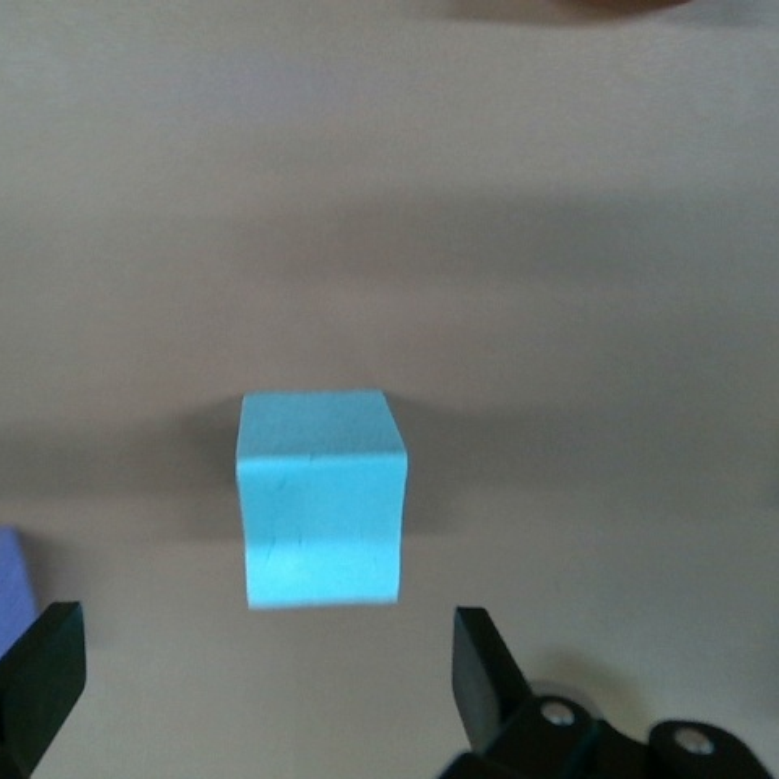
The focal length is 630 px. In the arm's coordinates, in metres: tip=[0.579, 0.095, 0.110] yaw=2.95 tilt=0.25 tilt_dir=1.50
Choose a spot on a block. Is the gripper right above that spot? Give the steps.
Block: at (320, 455)
Where the gripper would land: (277, 502)
Error right in the image ≈ 0.015 m
Error up in the image ≈ 0.016 m
Image right, in the arm's axes = (cos(yaw), sin(yaw)) = (cos(2.95), sin(2.95)) = (-0.982, 0.190)
Image up, in the arm's axes = (-sin(yaw), cos(yaw)) = (-0.190, -0.982)
Move = error right × image right + error up × image up = 0.015 × (-0.982, 0.190) + 0.016 × (-0.190, -0.982) = (-0.018, -0.013) m
New position = tip + move = (0.579, 0.095) + (-0.018, -0.013) = (0.561, 0.082) m
Length of the move = √((-0.018)² + (-0.013)²) = 0.022 m
Lined up (within 0.02 m)? 0.022 ≥ 0.02, so no
